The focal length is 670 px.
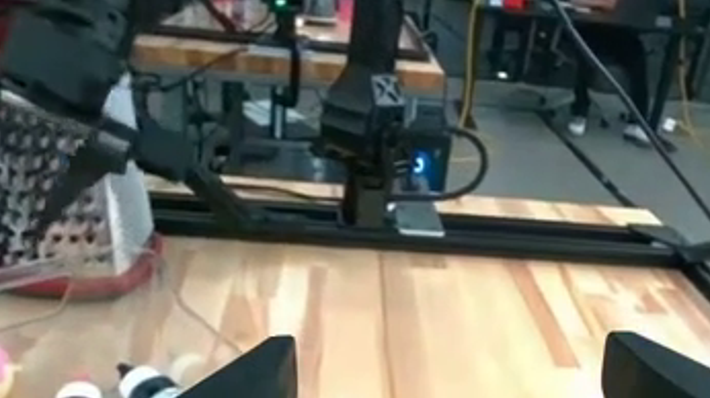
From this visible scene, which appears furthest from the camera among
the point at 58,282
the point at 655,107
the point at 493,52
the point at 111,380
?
the point at 493,52

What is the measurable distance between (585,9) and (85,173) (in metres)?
3.90

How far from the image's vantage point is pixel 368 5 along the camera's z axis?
0.65 m

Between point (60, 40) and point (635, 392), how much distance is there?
393 mm

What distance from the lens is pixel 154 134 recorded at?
449 millimetres

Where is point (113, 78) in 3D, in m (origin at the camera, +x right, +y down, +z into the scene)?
(-0.145, -0.072, 0.422)

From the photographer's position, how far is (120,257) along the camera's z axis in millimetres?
580

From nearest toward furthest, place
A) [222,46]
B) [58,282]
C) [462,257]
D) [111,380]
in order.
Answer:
1. [111,380]
2. [58,282]
3. [462,257]
4. [222,46]

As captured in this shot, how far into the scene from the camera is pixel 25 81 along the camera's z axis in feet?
1.34

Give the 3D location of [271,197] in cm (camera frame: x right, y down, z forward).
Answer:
(-9.9, 0.0, 82.5)

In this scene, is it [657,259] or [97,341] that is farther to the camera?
[657,259]

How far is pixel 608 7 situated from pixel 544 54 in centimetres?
80.1

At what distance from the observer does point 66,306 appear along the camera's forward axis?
0.57 m

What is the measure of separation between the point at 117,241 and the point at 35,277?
0.08 meters

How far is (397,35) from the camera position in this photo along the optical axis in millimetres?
665

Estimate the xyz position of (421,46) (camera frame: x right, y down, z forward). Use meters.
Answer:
(0.192, -0.426, 1.910)

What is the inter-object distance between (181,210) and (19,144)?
0.753 feet

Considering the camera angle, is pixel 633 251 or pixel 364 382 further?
pixel 633 251

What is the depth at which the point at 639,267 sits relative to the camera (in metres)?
0.73

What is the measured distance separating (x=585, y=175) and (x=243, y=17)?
2205 mm

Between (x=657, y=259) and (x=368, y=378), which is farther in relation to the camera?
(x=657, y=259)

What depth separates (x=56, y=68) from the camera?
1.339 ft

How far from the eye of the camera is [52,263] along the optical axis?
573mm
